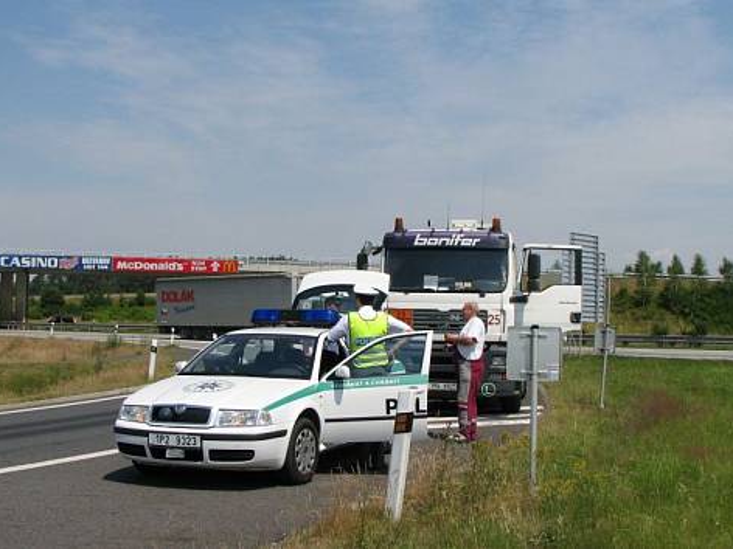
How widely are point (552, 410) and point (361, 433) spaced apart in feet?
23.7

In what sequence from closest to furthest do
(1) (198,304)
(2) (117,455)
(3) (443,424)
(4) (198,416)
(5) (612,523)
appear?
(5) (612,523), (4) (198,416), (2) (117,455), (3) (443,424), (1) (198,304)

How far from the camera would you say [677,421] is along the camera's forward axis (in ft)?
47.6

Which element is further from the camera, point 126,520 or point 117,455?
point 117,455

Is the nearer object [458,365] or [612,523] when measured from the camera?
[612,523]

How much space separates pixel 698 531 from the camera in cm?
730

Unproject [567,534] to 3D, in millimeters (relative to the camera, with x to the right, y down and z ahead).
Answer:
(1346, 1742, 7115)

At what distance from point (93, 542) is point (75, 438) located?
7.00m

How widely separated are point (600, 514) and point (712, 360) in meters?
30.2

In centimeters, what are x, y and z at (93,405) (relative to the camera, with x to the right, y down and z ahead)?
(-517, 249, 2054)

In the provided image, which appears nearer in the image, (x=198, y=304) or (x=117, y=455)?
(x=117, y=455)

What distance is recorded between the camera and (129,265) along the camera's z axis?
78578 mm

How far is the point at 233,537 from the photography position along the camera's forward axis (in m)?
7.98

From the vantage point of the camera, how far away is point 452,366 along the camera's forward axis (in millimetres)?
16662

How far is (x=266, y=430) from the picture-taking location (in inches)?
387

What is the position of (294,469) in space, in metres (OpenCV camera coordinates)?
(-0.68, 1.85, 10.20)

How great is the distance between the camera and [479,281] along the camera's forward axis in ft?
54.7

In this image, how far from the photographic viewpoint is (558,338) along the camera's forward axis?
945 cm

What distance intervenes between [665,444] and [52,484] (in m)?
6.55

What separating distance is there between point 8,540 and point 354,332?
15.2 feet

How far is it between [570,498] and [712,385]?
643 inches

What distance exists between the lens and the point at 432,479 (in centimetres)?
884

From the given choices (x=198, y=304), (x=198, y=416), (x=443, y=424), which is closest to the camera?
(x=198, y=416)
